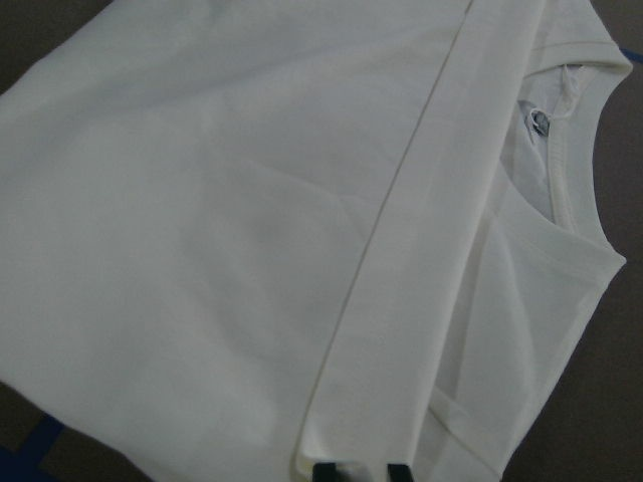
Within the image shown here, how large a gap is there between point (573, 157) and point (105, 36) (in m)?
0.295

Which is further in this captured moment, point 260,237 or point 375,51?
point 375,51

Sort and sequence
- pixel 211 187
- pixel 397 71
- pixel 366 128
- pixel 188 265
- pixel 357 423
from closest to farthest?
1. pixel 357 423
2. pixel 188 265
3. pixel 211 187
4. pixel 366 128
5. pixel 397 71

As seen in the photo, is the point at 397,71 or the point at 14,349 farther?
the point at 397,71

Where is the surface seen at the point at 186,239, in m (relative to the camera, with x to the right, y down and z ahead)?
(-0.065, 0.000, 0.222)

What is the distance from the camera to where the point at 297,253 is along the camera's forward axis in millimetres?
225

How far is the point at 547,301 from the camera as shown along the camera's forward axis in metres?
0.224

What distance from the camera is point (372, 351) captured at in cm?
19.6

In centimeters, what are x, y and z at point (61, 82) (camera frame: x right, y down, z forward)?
(-15.0, -9.0, 26.6)

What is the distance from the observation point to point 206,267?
0.216 metres

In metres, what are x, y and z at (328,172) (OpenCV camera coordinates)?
(0.003, -0.037, 0.252)

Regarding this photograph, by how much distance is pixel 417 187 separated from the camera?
251 millimetres

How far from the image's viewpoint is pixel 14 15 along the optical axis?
0.968ft

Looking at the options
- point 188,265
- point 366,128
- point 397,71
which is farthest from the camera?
point 397,71

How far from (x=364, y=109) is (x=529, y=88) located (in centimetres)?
11.4

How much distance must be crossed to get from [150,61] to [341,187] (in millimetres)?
144

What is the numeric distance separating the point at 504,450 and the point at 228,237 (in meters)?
0.152

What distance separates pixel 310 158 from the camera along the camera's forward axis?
256 millimetres

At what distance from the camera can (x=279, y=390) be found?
0.190m

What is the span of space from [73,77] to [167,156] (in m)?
0.083

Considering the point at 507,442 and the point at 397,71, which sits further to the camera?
the point at 397,71

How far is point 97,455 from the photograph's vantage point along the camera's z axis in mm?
184

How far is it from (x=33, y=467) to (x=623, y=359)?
0.256 meters
